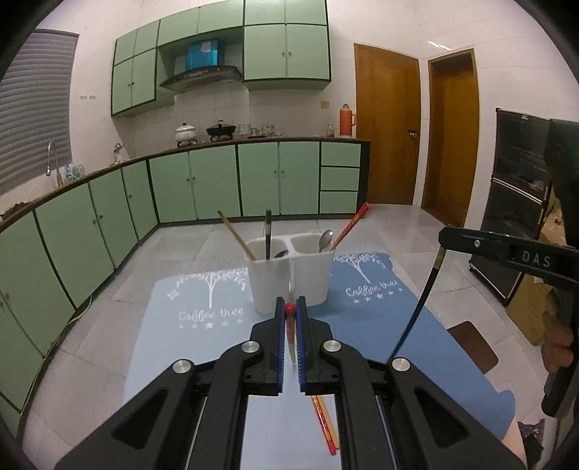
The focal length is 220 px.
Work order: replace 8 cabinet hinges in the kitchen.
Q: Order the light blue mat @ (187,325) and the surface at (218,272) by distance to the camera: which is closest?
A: light blue mat @ (187,325)
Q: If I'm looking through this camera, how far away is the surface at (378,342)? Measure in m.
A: 0.33
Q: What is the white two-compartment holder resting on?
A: A blue mat with a plant-like pattern
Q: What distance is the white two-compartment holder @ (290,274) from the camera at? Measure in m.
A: 0.38
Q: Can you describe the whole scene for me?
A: This is a kitchen with green cabinets, a dark-edged counter, pale walls and two brown doors. In front, a white holder with utensils in it sits on a blue patterned surface, with a few long, thin items nearby. Black robotic parts reach in from the bottom and the right side.
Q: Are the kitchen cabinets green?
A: Yes, the cabinets are a soft green.
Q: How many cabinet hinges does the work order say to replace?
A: 8 hinges
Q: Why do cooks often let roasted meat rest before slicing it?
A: Resting helps the meat hold on to more of its juices when it is cut.
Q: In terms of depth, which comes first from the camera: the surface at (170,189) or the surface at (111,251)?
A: surface at (111,251)
